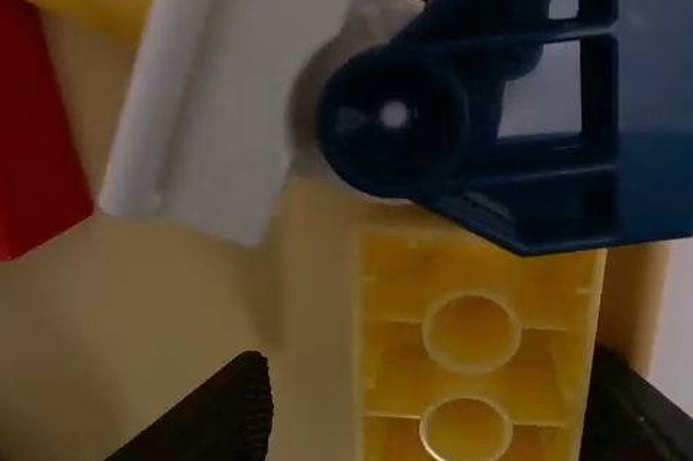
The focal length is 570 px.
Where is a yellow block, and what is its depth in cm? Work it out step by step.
Location: (473, 379)
Endpoints: (361, 367), (589, 367)
Size in pixels = 589 - 361 = 228 px
Actual size ~ 3.2 cm
Depth = focal length * actual size / size in pixels = 570 * 3.2 / 228 = 8.0 cm
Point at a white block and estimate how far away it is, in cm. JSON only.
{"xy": [255, 12], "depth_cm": 5.0}
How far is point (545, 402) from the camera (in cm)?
8.0
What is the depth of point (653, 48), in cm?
5.5
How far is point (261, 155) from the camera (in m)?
0.056
